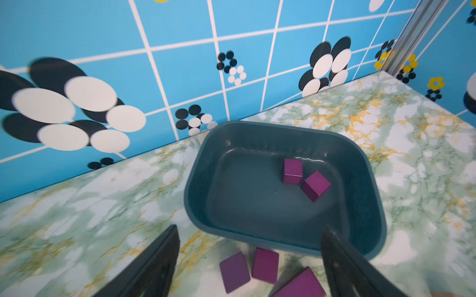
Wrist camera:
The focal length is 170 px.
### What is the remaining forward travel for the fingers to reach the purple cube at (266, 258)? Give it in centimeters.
about 5.7 centimeters

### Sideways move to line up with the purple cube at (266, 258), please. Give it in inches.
right by 1.0 inches

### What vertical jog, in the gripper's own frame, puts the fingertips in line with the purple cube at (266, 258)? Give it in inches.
down by 4.9 inches

